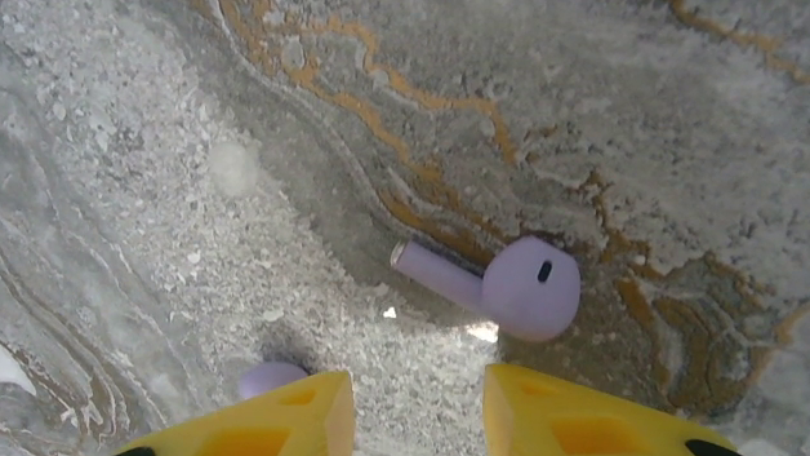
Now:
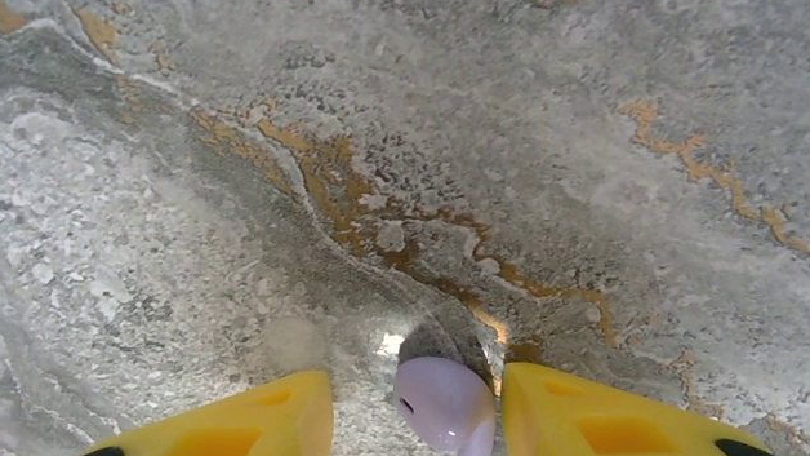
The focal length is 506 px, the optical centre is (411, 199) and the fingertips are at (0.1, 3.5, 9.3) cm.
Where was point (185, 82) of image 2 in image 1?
out of view
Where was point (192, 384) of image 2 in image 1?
[165, 211]
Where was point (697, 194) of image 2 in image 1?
out of view
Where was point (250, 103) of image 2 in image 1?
out of view
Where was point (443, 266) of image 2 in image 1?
[339, 81]
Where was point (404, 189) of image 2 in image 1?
[296, 2]
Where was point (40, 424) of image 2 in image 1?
[74, 248]
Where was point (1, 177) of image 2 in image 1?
[26, 28]
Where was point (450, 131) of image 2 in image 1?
out of view
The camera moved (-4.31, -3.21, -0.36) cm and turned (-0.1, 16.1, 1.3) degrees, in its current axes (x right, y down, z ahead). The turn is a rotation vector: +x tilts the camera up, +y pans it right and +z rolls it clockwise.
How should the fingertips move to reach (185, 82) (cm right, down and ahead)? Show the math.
In image 1: out of view, so can't triangulate
Depth ≈ 7.8 cm
Right of the camera = (x - centre x) × depth / focal length = (185 - 411) × 7.8 / 506 = -3.5 cm
Down from the camera = (y - centre y) × depth / focal length = (82 - 199) × 7.8 / 506 = -1.8 cm
From the fingertips = (right, down, depth) - fingertips = (-3.5, -1.8, 7.8) - (0.1, 3.5, 9.3) = (-3.6, -5.3, -1.5) cm
Between the fingers? no
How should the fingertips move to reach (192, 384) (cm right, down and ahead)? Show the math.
In image 1: (165, 211)
Lens distortion: small
With the camera's turn undone = (165, 211) rotated by (0.1, -16.1, -1.3) degrees = (-45, 221)
Parallax in x = -45 - 192 = -237 px
Pixels from centre = -45 - 411 = -456 px
Depth = (focal length × move right - pixels from centre × move ahead) / parallax = (506 × (-4.31) - (-456) × (-0.36)) / (-237) = (-2180.86 - 164.16) / (-237) = -2345.02 / (-237) = 9.9 cm
Right of the camera = (x - centre x) × depth / focal length = (192 - 411) × 9.9 / 506 = -4.3 cm
Down from the camera = (y - centre y) × depth / focal length = (384 - 199) × 9.9 / 506 = 3.6 cm
From the fingertips = (right, down, depth) - fingertips = (-4.3, 3.6, 9.9) - (0.1, 3.5, 9.3) = (-4.4, 0.1, 0.6) cm
Between the fingers? maybe
